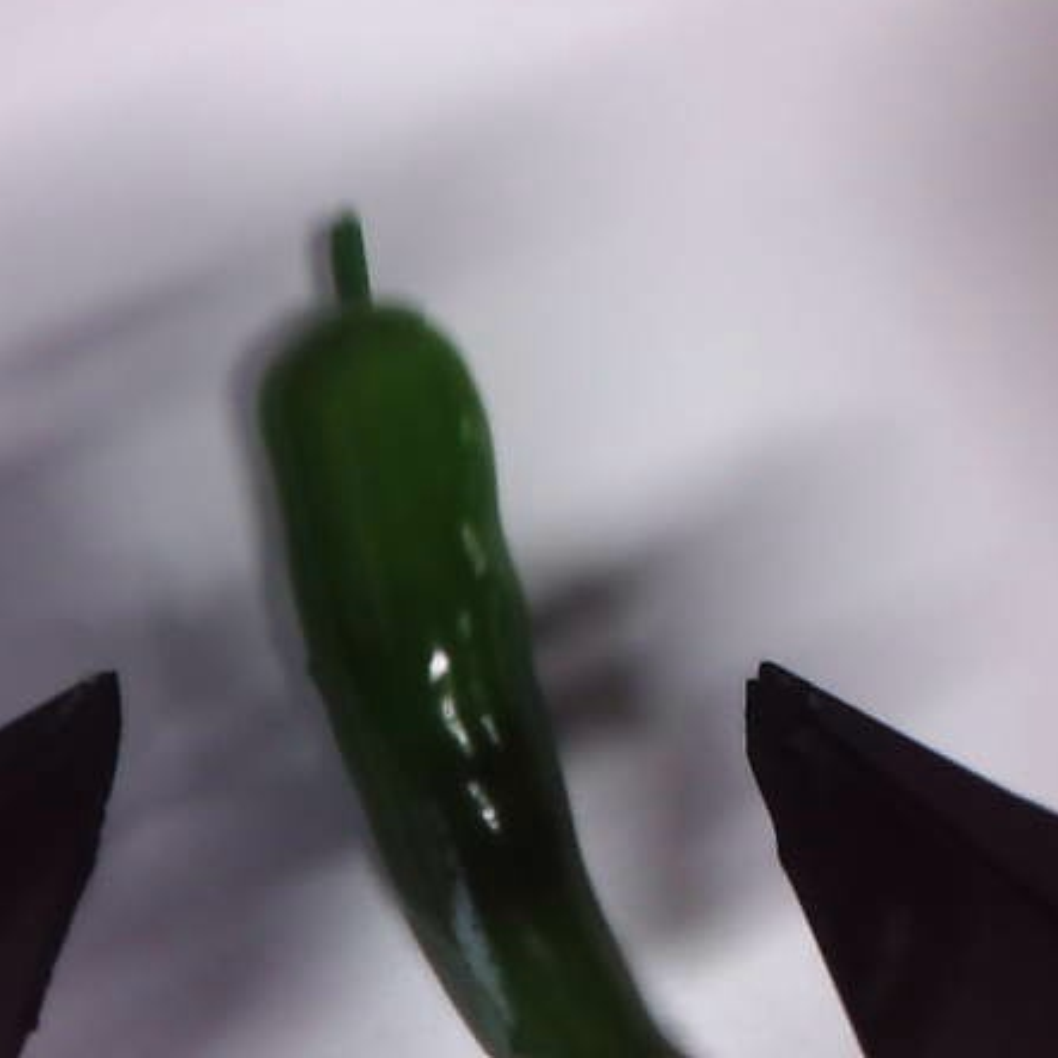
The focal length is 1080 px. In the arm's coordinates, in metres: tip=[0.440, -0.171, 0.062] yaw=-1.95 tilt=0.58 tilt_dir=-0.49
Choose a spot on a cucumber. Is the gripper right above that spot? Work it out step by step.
Cucumber: pixel (421, 674)
Spot straight below the gripper: (428, 707)
Offset right in the picture ~ -0.001 m
Offset up in the picture ~ 0.004 m
Picture right, in the arm's axes = (cos(yaw), sin(yaw)) = (cos(-1.95), sin(-1.95)) = (-0.370, -0.929)
Picture up, in the arm's axes = (-sin(yaw), cos(yaw)) = (0.929, -0.370)
Move = offset right * picture right + offset up * picture up = -0.001 * (-0.370, -0.929) + 0.004 * (0.929, -0.370) = (0.004, -0.001) m
Target = tip + move = (0.440, -0.171) + (0.004, -0.001) = (0.444, -0.172) m
Length of the move = sqrt(0.004**2 + (-0.001)**2) = 0.004 m
Lined up (within 0.02 m)? 0.004 < 0.02, so yes
